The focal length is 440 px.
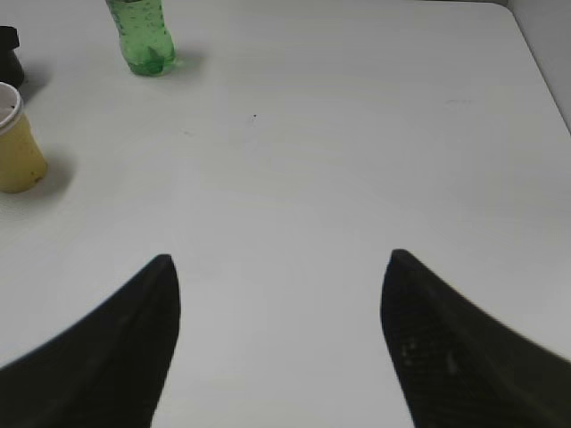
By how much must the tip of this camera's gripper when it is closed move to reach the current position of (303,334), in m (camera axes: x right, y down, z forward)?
(0.014, 0.079, 0.212)

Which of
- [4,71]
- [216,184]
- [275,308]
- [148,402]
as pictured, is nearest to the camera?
[148,402]

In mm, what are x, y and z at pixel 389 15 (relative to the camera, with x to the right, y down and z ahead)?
(138, -247, 597)

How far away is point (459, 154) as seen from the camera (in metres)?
0.44

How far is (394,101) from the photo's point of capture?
0.49 meters

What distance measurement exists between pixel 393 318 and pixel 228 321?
9.75 inches

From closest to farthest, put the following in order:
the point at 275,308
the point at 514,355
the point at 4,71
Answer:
1. the point at 514,355
2. the point at 275,308
3. the point at 4,71

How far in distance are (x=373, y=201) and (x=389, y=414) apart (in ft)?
0.59

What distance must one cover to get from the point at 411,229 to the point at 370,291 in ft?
0.24

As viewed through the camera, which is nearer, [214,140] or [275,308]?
[275,308]

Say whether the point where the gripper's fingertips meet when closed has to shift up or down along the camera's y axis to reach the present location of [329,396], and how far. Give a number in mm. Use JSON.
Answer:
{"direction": "down", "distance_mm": 113}

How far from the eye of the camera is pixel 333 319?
0.34 metres

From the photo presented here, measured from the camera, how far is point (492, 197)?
0.41m

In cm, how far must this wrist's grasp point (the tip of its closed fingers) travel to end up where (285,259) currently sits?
25.2

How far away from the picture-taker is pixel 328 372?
0.32 m

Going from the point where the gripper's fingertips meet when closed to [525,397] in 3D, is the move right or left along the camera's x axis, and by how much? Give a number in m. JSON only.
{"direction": "right", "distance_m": 0.033}

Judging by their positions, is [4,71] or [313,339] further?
[4,71]

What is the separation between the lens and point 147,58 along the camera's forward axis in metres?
0.50

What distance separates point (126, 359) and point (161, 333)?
0.071 ft

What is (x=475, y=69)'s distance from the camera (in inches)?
20.69

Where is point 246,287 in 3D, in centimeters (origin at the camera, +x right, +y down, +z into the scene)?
(-3.3, 7.3, 35.7)

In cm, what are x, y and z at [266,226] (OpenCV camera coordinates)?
(-1.9, 2.6, 39.2)

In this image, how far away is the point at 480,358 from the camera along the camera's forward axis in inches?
2.82

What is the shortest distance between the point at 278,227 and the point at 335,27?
0.32 meters

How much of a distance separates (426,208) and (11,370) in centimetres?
37.6

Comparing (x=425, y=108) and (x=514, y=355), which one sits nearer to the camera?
(x=514, y=355)

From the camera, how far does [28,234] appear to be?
1.276 feet
